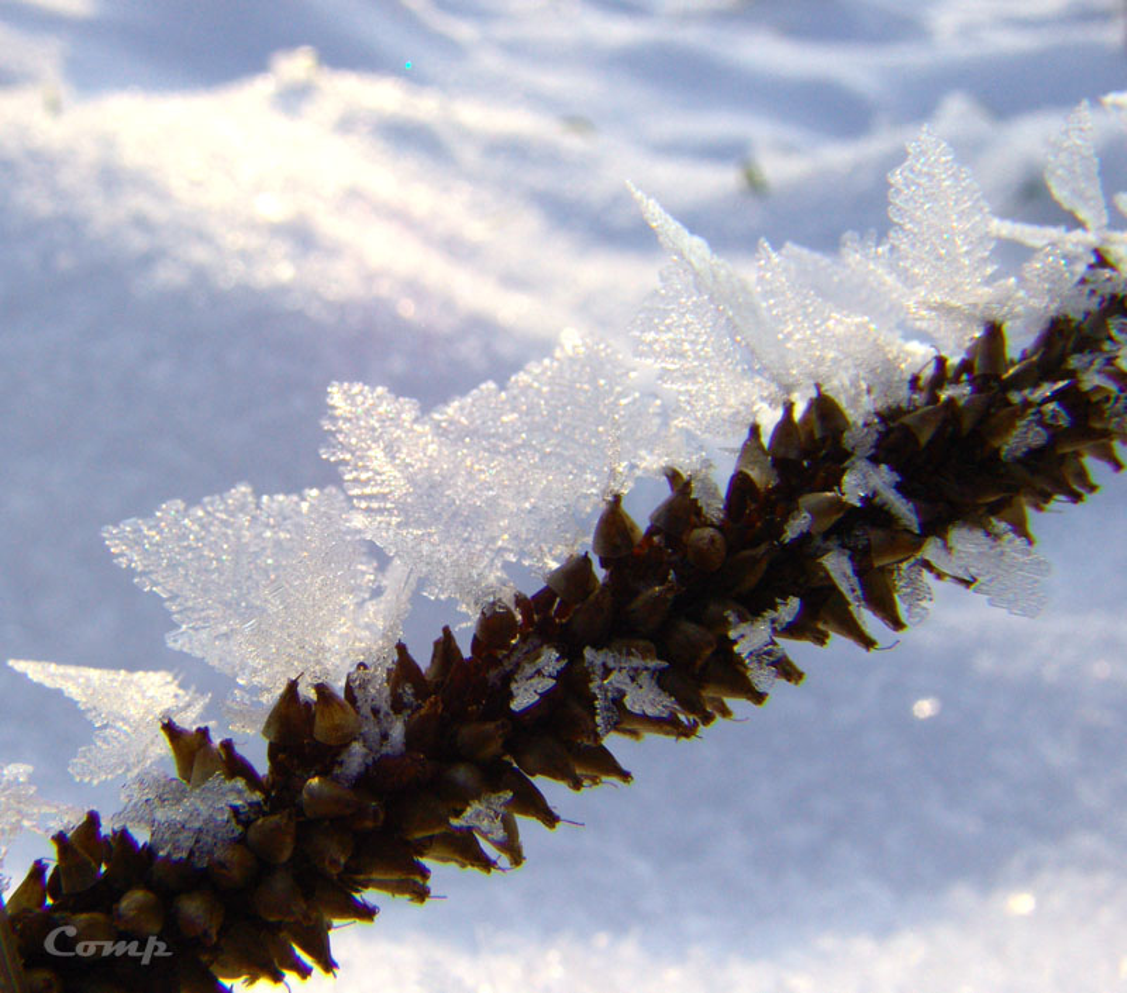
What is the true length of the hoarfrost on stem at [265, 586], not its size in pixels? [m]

0.013m.

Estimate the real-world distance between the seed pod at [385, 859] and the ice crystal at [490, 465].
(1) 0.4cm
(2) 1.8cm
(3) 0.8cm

2

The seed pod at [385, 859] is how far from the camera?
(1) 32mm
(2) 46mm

2

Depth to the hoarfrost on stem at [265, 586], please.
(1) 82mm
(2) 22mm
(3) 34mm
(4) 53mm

4

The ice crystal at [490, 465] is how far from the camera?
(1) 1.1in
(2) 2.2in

2

